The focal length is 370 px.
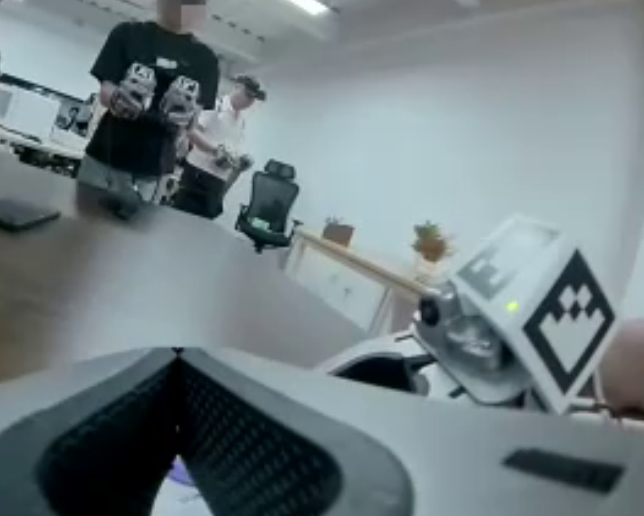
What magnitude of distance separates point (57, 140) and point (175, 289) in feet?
6.531

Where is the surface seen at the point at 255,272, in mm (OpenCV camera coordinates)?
(-129, 32, 751)

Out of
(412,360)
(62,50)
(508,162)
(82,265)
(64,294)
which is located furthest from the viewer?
(62,50)

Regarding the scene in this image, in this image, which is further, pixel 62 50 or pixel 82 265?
pixel 62 50

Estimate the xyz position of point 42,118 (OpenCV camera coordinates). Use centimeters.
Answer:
(-151.9, -74.0, 153.9)

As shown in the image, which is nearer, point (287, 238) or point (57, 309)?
point (57, 309)

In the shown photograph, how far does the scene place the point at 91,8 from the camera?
137.18 inches

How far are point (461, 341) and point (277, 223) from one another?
373.0cm

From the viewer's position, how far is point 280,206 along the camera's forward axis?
386.1cm

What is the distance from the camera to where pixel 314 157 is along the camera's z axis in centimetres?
380.7

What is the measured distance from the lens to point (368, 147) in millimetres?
3315

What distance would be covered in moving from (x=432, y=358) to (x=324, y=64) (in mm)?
4070

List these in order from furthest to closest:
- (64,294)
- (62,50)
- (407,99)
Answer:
(62,50) > (407,99) > (64,294)

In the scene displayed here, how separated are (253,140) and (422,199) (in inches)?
103.08

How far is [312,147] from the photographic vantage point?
151.55 inches

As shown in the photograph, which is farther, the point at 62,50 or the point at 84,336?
the point at 62,50

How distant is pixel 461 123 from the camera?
8.799 feet

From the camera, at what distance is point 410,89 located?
9.810ft

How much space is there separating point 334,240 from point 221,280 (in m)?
1.645

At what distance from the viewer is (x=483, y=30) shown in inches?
97.66

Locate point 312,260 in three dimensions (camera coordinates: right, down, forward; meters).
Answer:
(-0.088, 0.024, 3.548)

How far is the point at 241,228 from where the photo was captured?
12.134 feet
